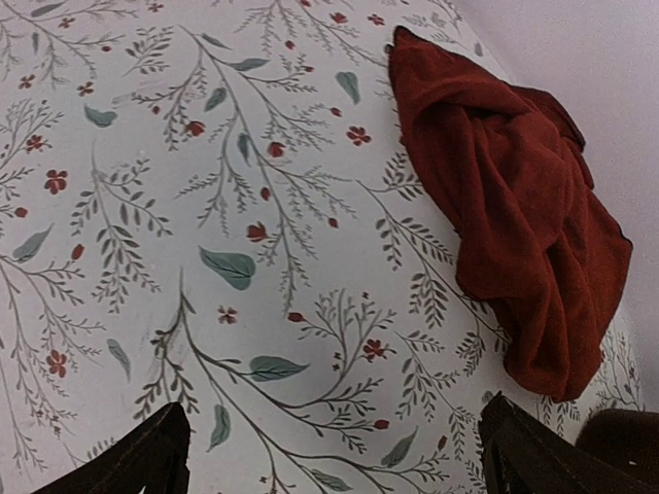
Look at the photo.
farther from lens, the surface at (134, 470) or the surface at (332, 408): the surface at (332, 408)
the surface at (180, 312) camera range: 17.2 cm
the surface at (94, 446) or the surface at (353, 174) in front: the surface at (94, 446)
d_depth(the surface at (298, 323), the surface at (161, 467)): 11.5 cm
